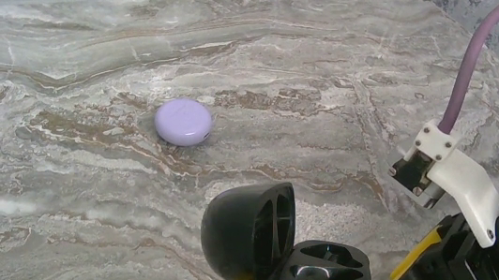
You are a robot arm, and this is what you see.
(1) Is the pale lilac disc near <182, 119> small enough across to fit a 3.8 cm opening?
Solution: no
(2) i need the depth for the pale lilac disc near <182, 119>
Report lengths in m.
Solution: 0.321 m
